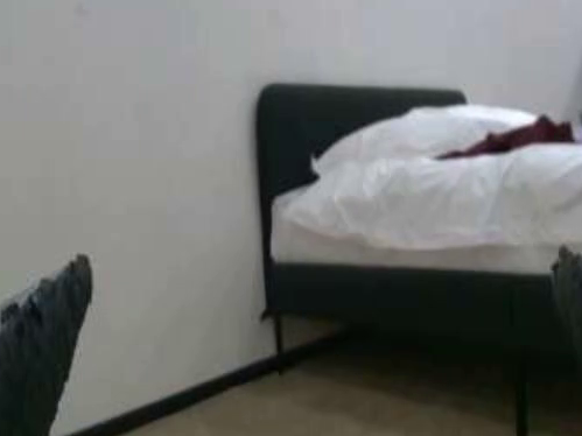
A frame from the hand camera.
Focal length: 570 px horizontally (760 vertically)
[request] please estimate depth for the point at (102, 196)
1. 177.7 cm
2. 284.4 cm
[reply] 1. 177.7 cm
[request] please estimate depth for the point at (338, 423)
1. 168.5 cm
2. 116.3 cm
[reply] 1. 168.5 cm
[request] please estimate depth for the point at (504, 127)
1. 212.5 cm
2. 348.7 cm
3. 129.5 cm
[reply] 1. 212.5 cm
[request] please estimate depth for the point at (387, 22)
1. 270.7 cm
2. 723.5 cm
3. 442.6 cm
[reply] 1. 270.7 cm
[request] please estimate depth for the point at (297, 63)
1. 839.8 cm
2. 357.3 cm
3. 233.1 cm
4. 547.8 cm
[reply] 3. 233.1 cm
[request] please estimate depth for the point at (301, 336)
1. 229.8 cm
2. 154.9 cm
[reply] 1. 229.8 cm
